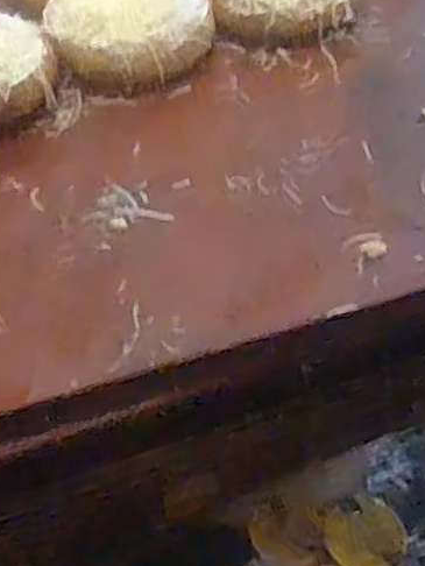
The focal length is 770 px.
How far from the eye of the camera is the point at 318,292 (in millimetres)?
329

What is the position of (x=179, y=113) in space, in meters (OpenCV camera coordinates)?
(-0.018, -0.093, 0.418)

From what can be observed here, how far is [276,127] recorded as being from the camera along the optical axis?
0.405 meters

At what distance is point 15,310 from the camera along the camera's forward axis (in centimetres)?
33.1

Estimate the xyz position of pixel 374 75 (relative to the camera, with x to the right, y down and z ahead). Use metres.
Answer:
(0.092, -0.119, 0.435)

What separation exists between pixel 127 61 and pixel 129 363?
194 millimetres

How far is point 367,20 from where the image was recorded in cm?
47.1

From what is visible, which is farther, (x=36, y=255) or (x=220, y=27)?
(x=220, y=27)

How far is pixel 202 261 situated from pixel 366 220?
78 millimetres

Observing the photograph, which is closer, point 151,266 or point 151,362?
point 151,362

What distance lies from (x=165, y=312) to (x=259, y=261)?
50 millimetres

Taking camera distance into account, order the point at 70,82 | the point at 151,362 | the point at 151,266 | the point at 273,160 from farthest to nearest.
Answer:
the point at 70,82, the point at 273,160, the point at 151,266, the point at 151,362

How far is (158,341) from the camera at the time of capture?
0.315 metres

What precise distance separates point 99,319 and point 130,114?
0.147 meters

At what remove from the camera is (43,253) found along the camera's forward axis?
35.2cm

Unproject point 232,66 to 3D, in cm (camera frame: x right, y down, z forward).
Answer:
(1.2, -12.7, 44.6)

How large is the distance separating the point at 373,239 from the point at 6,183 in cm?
18.5

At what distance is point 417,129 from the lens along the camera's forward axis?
0.400m

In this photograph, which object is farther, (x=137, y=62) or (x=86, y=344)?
(x=137, y=62)

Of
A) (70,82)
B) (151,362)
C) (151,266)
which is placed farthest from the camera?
(70,82)

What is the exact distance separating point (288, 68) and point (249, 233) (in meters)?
0.136

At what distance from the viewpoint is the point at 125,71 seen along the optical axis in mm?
424

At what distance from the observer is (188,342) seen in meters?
0.316
